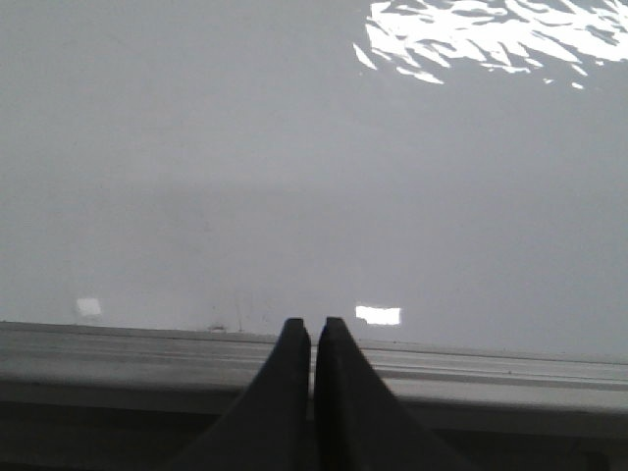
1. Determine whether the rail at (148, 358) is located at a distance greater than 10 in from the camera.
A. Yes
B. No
B
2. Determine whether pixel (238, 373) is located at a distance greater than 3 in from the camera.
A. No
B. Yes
B
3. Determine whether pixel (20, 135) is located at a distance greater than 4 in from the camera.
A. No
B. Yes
B
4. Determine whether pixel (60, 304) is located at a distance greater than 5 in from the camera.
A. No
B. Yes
B
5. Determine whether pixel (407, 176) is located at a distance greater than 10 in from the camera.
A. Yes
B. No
B
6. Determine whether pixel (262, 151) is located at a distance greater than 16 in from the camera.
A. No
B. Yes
A
